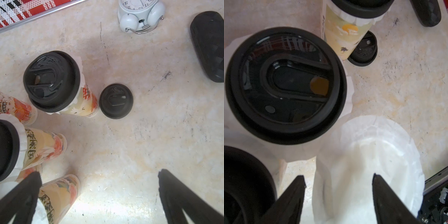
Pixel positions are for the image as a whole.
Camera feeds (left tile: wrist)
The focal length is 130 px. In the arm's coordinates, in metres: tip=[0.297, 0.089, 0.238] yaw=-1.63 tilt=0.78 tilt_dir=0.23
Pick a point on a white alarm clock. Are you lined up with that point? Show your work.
White alarm clock: pixel (141, 13)
Going straight down, the gripper lands at: (123, 158)
Error right in the image ≈ 0.065 m
Error up in the image ≈ 0.329 m
Image right, in the arm's axes = (cos(yaw), sin(yaw)) = (cos(-1.63), sin(-1.63)) = (-0.059, -0.998)
Image up, in the arm's axes = (-sin(yaw), cos(yaw)) = (0.998, -0.059)
Move = error right × image right + error up × image up = 0.065 × (-0.059, -0.998) + 0.329 × (0.998, -0.059) = (0.325, -0.084) m
Goal = tip + move = (0.297, 0.089) + (0.325, -0.084) = (0.622, 0.005) m
Length of the move = √(0.325² + (-0.084)²) = 0.336 m
Lined up (within 0.02 m)? 0.336 ≥ 0.02, so no
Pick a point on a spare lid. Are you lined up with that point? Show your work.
Spare lid: pixel (115, 101)
Going straight down, the gripper lands at: (123, 158)
Error right in the image ≈ -0.012 m
Error up in the image ≈ 0.133 m
Image right, in the arm's axes = (cos(yaw), sin(yaw)) = (cos(-1.63), sin(-1.63)) = (-0.059, -0.998)
Image up, in the arm's axes = (-sin(yaw), cos(yaw)) = (0.998, -0.059)
Move = error right × image right + error up × image up = -0.012 × (-0.059, -0.998) + 0.133 × (0.998, -0.059) = (0.133, 0.004) m
Goal = tip + move = (0.297, 0.089) + (0.133, 0.004) = (0.430, 0.093) m
Length of the move = √(0.133² + 0.004²) = 0.133 m
Lined up (within 0.02 m)? 0.133 ≥ 0.02, so no
